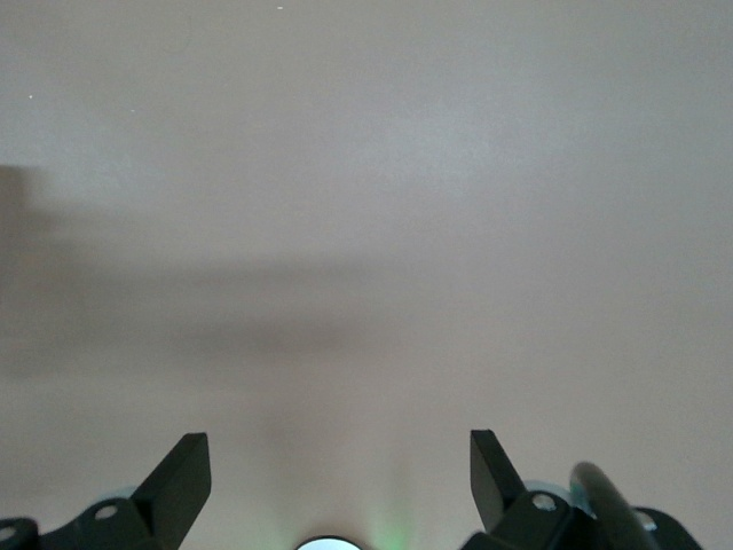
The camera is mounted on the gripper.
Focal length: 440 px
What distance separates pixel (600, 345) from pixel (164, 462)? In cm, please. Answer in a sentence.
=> The distance separating pixel (600, 345) and pixel (164, 462) is roughly 65.7 cm.
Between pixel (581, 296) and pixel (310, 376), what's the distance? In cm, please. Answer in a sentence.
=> A straight line from pixel (581, 296) to pixel (310, 376) would be 41.2 cm long.
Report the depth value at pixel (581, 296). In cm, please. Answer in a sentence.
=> Pixel (581, 296) has a depth from the camera of 63.7 cm.
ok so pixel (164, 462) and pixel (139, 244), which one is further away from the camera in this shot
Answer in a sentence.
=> Comparing pixel (164, 462) with pixel (139, 244), the object at greater depth is pixel (139, 244).
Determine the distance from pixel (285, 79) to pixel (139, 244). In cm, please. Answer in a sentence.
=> As the crow flies, pixel (285, 79) to pixel (139, 244) is 31.1 cm.
